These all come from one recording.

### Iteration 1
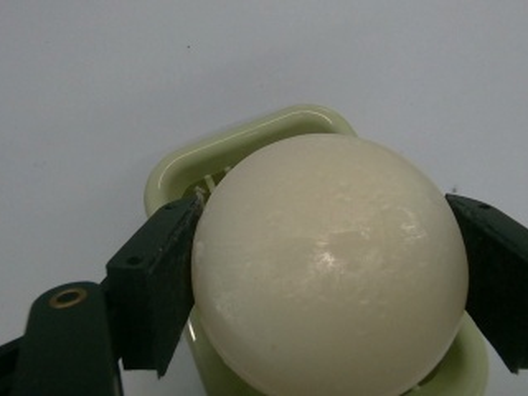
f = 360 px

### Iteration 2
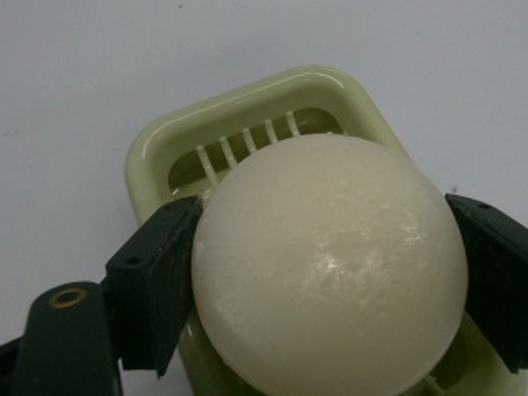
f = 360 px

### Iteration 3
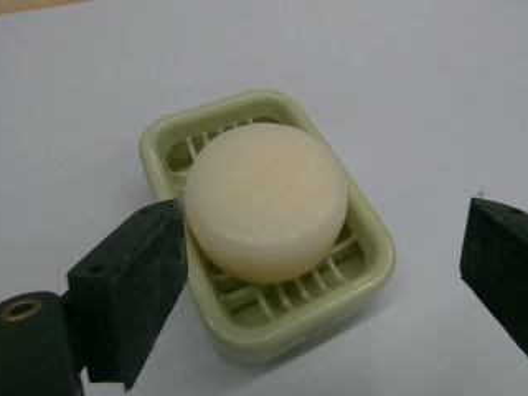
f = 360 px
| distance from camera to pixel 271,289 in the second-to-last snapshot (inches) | 2.8 |
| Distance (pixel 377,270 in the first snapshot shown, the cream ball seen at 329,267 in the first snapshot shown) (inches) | 0.4 |
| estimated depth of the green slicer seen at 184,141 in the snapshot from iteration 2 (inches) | 4.9 |
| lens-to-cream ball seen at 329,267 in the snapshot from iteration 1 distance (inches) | 2.8 |
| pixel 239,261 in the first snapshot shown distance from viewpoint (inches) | 3.0 |
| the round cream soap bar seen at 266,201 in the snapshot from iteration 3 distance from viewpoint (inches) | 5.3 |
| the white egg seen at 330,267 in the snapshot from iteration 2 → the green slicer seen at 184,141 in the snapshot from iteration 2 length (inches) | 2.9 |
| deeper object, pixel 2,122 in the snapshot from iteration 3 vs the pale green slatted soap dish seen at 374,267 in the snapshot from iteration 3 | pixel 2,122 in the snapshot from iteration 3 |
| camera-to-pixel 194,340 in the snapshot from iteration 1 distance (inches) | 3.9 |
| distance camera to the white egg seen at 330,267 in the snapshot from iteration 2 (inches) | 2.8 |
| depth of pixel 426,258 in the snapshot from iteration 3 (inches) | 7.0 |
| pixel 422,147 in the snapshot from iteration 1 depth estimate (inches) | 6.7 |
